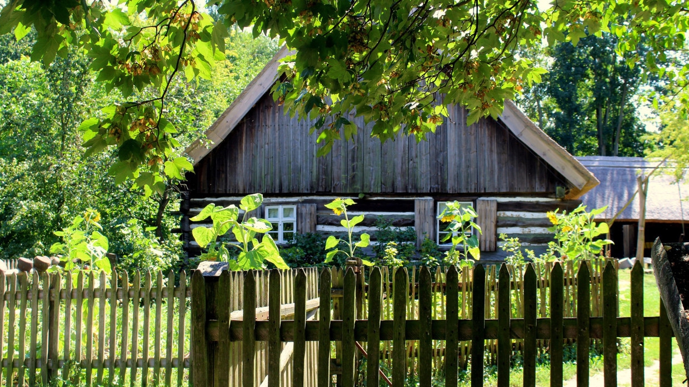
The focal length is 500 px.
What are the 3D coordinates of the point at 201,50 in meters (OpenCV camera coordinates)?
(-0.86, -0.87, 3.05)

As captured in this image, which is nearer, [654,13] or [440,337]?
[440,337]

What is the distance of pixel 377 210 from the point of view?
1123cm

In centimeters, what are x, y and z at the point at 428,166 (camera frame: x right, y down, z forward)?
(183, -59, 1093)

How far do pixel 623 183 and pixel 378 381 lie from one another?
23354 millimetres

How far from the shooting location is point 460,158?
1081cm

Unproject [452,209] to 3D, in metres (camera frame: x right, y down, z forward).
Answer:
(1.55, 0.23, 7.20)

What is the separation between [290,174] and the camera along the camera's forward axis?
36.9ft

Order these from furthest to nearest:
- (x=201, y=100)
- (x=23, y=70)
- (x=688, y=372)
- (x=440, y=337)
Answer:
(x=23, y=70)
(x=201, y=100)
(x=440, y=337)
(x=688, y=372)

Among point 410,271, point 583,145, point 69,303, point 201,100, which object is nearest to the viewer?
point 69,303

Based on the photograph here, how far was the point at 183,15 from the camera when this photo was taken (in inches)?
114

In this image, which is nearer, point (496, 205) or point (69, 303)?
point (69, 303)

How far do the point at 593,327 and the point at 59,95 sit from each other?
13563 millimetres

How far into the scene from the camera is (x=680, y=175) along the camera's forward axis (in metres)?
16.9

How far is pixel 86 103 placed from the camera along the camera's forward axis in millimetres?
12984

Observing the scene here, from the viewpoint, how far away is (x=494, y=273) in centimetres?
629

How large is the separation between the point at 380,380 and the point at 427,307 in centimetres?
314

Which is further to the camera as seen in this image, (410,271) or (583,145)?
(583,145)

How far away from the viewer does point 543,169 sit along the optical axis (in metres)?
10.5

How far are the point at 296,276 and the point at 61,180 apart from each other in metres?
10.7

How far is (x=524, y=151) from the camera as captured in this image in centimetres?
1060

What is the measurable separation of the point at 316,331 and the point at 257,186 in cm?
856

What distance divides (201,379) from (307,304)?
1.39 meters
